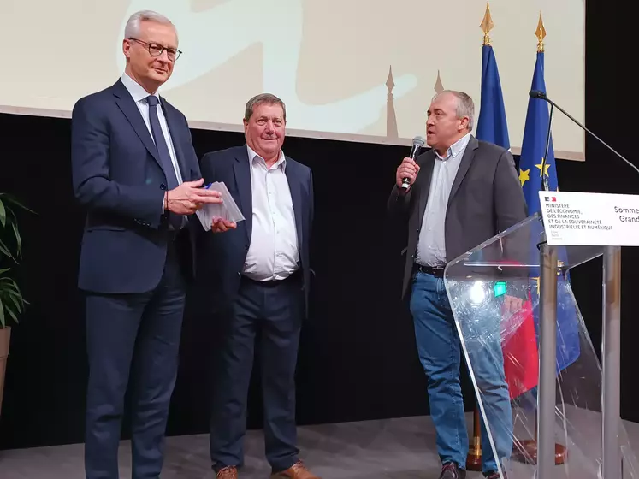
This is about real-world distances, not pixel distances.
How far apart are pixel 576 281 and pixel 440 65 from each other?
5.75 ft

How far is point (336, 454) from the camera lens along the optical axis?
3.24 metres

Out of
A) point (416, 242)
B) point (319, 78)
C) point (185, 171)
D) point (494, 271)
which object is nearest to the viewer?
point (494, 271)

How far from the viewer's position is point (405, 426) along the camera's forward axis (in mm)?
3793

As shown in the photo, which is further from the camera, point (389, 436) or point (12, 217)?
point (389, 436)

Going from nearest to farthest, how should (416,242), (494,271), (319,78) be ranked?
(494,271) → (416,242) → (319,78)

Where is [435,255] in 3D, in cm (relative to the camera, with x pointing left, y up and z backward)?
(-47, -6, -267)

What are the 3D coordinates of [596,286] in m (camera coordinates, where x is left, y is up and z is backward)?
(-1.79, -0.30, -4.32)

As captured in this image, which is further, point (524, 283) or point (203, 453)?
point (203, 453)

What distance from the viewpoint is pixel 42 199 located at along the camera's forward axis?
321cm

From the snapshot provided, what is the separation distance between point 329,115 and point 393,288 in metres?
1.15

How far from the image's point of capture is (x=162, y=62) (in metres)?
2.19

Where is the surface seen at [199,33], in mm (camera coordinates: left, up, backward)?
(559, 960, -3119)

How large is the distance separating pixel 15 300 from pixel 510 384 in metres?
2.14

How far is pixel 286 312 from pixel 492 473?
3.34 feet

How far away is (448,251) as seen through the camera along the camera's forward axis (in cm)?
261

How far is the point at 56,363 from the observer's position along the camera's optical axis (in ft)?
10.6

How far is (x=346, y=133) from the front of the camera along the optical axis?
3426 mm

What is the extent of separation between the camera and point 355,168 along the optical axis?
12.6 feet

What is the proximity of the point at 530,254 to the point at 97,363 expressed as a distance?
1.35 m

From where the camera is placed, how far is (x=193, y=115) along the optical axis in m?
3.14

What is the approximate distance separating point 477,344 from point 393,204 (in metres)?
1.13

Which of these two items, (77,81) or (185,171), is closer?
(185,171)
